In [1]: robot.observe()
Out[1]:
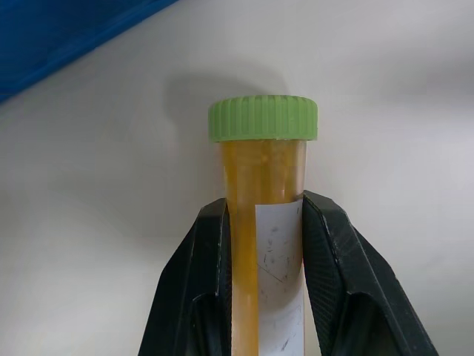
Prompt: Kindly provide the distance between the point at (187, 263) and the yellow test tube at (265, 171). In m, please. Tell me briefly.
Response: That's roughly 0.03 meters.

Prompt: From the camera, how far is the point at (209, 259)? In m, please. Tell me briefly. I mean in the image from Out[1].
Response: 0.07 meters.

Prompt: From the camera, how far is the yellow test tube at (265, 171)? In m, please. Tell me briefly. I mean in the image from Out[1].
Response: The camera is 0.08 meters from the yellow test tube at (265, 171).

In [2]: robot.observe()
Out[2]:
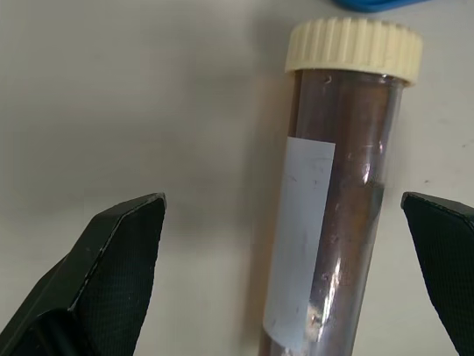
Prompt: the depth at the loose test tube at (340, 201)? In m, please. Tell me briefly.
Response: It's about 0.09 meters away.

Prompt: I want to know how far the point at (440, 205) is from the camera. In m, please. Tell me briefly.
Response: I'd say 0.08 meters.

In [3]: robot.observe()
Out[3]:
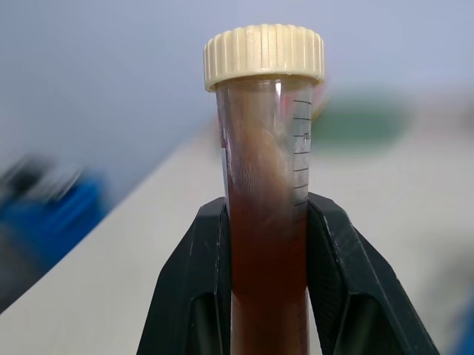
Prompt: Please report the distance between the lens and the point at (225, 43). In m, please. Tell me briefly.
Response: Roughly 0.07 meters from the viewpoint.

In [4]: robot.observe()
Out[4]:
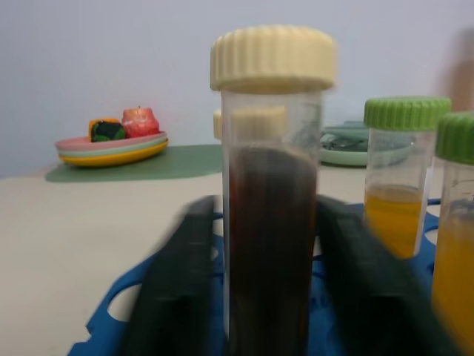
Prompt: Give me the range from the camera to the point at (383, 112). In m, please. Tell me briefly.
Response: 0.12 meters.

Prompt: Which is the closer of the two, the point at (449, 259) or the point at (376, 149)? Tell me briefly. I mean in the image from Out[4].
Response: The point at (449, 259) sits closer.

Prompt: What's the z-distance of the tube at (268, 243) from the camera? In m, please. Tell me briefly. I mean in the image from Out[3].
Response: Around 0.08 meters.

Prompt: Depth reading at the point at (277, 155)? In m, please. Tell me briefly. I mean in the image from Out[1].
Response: 0.08 meters from the camera.

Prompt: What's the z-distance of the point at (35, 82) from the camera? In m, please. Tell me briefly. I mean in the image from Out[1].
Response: Looks like 0.11 meters.

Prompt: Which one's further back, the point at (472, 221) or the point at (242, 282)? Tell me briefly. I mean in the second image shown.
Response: The point at (242, 282) is more distant.

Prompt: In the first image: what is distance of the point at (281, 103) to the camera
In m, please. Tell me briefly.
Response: 0.08 meters.

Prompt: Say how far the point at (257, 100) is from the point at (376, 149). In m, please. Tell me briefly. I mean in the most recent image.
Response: Roughly 0.08 meters in a straight line.

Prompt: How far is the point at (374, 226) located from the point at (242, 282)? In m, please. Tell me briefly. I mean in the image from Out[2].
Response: ~0.05 meters

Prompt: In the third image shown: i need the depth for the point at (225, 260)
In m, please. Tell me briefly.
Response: The camera is 0.07 meters from the point at (225, 260).

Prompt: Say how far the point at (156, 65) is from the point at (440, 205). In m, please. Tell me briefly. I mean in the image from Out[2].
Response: The distance is about 0.09 meters.

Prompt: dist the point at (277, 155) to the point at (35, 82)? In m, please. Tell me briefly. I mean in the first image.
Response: 0.10 meters

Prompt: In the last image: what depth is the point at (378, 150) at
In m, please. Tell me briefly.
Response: The depth is 0.13 meters.

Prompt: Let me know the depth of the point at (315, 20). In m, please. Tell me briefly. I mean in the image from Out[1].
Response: The depth is 0.11 meters.

